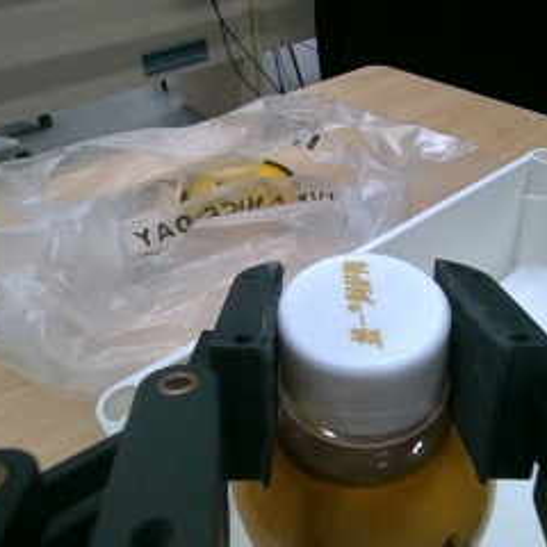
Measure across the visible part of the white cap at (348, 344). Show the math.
True size ≈ 2.7 cm
Opposite edges: (281, 344), (445, 344)
Size in the image = 445 - 281 = 164 px
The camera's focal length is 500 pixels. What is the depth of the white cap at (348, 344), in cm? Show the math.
Depth = focal length * true size / size in the image = 500 * 2.7 / 164 = 8.2 cm
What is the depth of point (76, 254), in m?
0.26
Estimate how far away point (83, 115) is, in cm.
208.3
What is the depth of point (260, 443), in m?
0.08
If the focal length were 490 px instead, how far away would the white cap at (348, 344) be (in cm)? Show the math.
Depth = focal length * true size / size in the image = 490 * 2.7 / 164 = 8.1 cm
